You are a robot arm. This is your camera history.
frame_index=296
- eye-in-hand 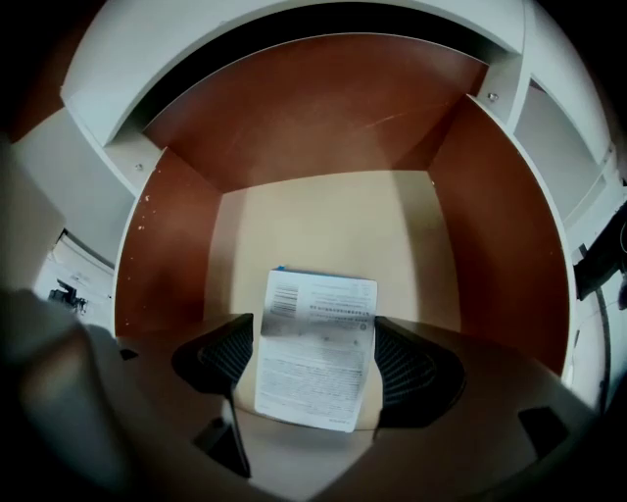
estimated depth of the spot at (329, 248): 13.5 cm.
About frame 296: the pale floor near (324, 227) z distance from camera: 13.9 cm.
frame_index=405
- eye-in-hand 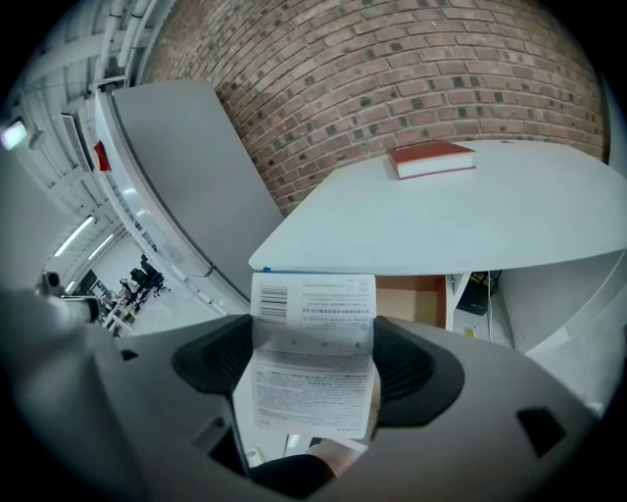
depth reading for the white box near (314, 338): 8.4 cm.
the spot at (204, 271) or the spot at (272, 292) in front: The spot at (272, 292).
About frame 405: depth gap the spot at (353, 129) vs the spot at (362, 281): 42.1 cm.
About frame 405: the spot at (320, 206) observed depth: 34.4 cm.
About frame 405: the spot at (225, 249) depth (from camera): 57.1 cm.
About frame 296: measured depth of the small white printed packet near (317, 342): 8.1 cm.
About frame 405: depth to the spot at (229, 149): 59.4 cm.
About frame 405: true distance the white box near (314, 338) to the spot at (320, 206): 30.3 cm.
